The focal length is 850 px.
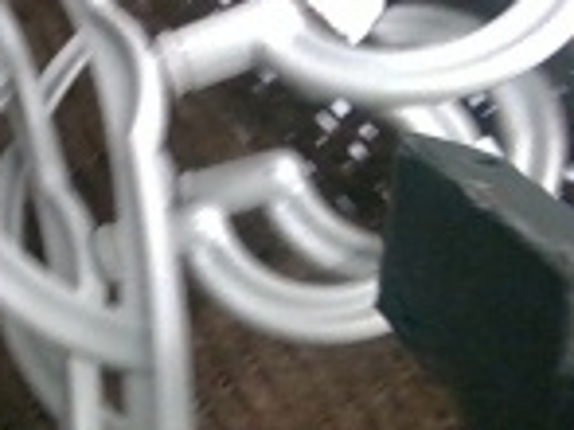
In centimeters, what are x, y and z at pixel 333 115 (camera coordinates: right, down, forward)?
(1.2, -2.9, 25.5)

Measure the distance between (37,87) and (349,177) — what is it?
9.8 cm

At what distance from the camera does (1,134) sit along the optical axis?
0.254m

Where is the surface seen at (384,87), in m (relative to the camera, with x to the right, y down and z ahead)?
(0.020, -0.027, 0.187)

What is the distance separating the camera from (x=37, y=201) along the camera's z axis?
22.0 cm

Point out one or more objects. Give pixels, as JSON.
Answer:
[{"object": "grey hangers", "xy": [119, 158]}]

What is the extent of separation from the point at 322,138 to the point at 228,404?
83mm

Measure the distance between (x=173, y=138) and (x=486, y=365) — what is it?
0.661 feet

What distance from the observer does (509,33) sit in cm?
18.7

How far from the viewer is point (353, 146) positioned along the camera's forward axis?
0.844 feet

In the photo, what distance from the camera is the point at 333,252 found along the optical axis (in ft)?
0.650

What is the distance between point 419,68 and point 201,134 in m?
0.110

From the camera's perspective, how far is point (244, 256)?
187 millimetres

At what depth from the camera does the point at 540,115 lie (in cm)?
19.7

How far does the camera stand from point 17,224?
232mm
